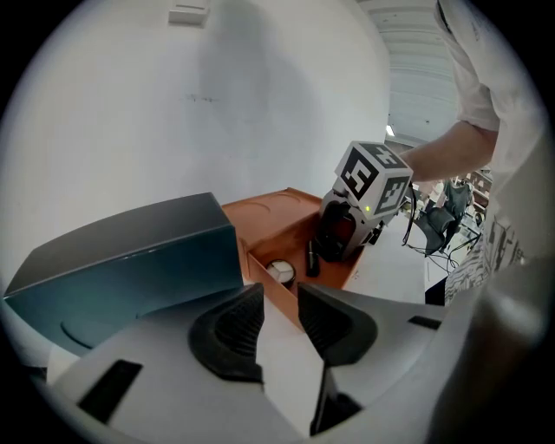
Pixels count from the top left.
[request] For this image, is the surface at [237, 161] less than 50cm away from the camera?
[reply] yes
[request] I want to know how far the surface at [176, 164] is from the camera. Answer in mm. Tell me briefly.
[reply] Along the camera's viewing axis, the surface at [176, 164] is 250mm out.
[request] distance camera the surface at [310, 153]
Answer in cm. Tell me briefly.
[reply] The estimated depth of the surface at [310, 153] from the camera is 51.1cm.
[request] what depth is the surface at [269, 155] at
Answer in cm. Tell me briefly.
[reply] In this image, the depth of the surface at [269, 155] is roughly 40.0cm.
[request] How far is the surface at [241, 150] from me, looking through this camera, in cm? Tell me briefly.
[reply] Seen from the camera, the surface at [241, 150] lies at a depth of 33.7cm.
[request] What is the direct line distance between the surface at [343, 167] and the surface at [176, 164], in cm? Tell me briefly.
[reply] The distance of the surface at [343, 167] from the surface at [176, 164] is about 34.8cm.
